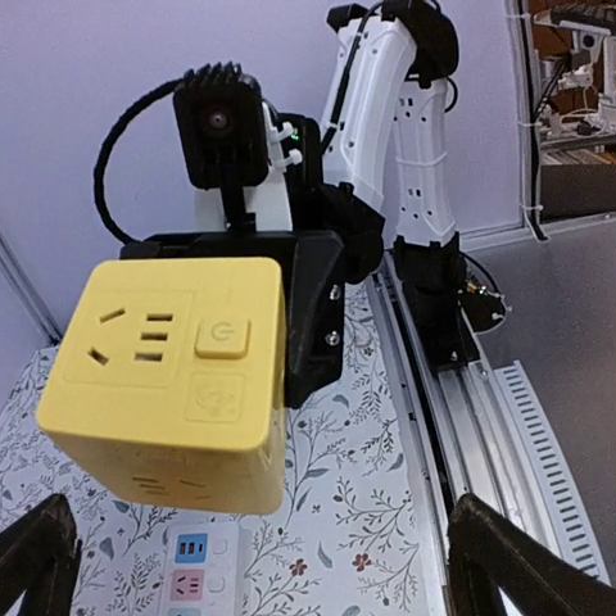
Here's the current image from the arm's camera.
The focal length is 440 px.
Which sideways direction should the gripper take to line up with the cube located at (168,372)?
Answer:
left
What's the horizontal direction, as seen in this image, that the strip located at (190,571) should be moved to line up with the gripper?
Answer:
right
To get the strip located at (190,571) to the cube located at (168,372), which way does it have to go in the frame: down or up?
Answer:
up
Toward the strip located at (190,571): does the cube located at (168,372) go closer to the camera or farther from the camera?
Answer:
farther
